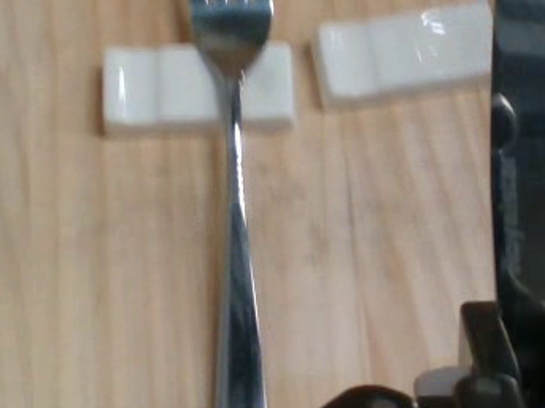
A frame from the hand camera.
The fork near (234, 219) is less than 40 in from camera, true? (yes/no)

yes

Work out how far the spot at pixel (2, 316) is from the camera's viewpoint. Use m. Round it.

0.37

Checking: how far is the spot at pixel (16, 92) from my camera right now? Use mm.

393

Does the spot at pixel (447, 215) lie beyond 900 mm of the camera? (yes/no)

no

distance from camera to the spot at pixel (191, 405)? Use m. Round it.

0.36

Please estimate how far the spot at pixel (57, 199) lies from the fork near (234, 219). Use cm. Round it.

7

